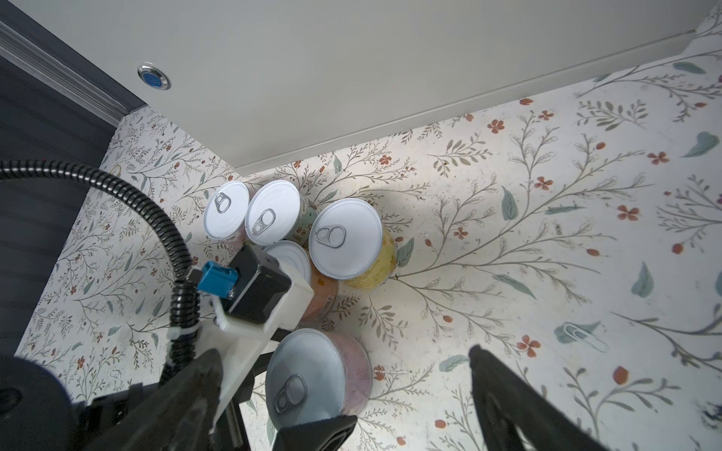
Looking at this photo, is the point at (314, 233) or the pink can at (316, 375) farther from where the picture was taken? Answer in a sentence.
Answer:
Comparing how far the point at (314, 233) and the pink can at (316, 375) are from the camera, the farther is the point at (314, 233).
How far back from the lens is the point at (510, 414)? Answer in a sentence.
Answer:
The depth of the point at (510, 414) is 7.2 cm.
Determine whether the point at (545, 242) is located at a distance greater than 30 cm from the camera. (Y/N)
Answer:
N.
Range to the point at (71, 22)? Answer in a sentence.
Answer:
The point at (71, 22) appears at a camera distance of 21.8 cm.
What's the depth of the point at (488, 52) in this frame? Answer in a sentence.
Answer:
Looking through the camera, the point at (488, 52) is about 24.0 cm away.
